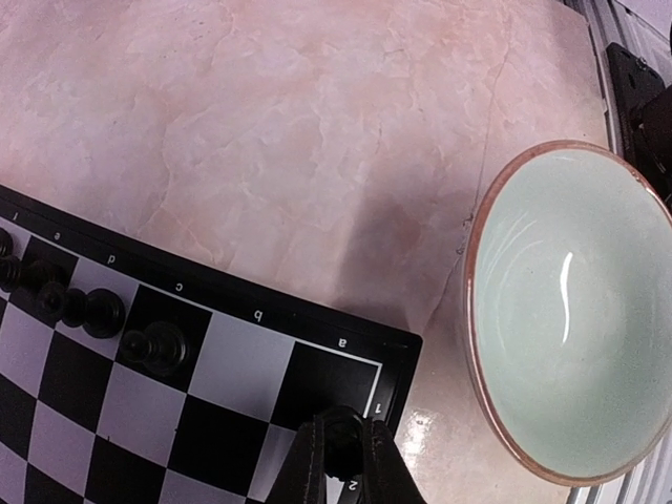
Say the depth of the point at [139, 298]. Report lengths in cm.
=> 12.5 centimetres.
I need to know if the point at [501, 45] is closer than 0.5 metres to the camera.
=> Yes
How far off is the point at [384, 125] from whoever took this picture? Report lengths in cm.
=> Depth: 17.4 centimetres.
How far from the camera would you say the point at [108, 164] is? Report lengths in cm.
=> It's about 15.4 centimetres away.
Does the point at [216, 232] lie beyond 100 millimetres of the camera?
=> Yes
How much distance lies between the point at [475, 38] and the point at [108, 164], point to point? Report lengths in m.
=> It comes to 0.226 metres.
